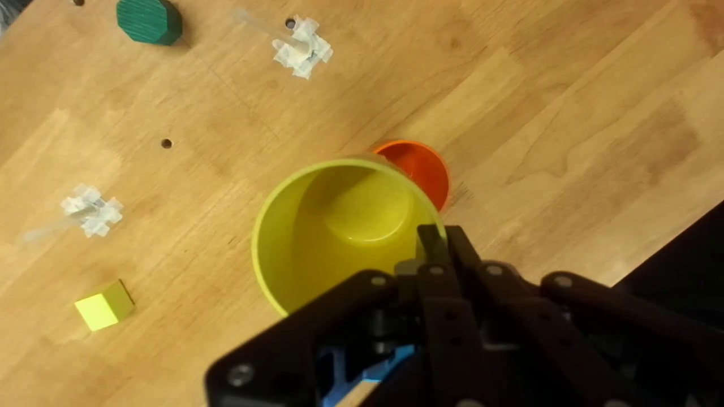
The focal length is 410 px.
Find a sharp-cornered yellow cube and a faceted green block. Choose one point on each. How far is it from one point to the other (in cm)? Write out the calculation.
Sharp-cornered yellow cube: pixel (105, 306), depth ~ 40.0 cm
Faceted green block: pixel (147, 21), depth ~ 32.3 cm
Gap in the image plane ~ 25.4 cm
Depth gap = 40.0 - 32.3 = 7.7 cm
Straight-line distance = sqrt(gap in the image plane**2 + depth gap**2) = sqrt(25.4**2 + 7.7**2) = 26.5 cm
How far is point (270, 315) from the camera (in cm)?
45.2
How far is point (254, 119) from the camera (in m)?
0.390
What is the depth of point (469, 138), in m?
0.415
